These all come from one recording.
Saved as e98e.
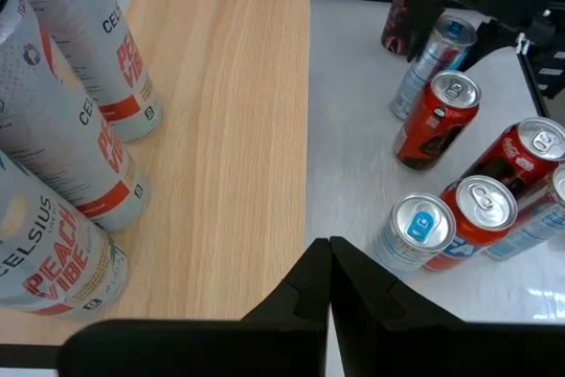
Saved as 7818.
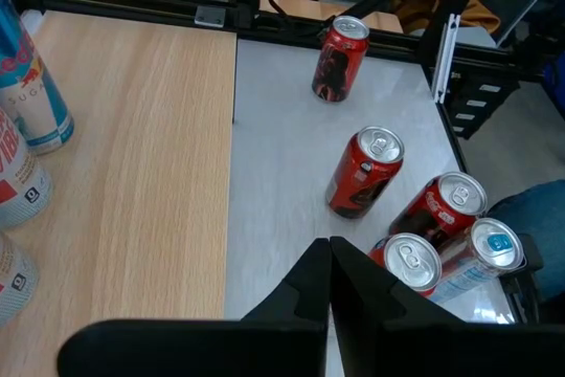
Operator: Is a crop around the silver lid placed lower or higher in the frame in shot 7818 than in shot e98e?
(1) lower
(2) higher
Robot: (2)
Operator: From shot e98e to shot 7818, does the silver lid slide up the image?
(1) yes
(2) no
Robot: (1)
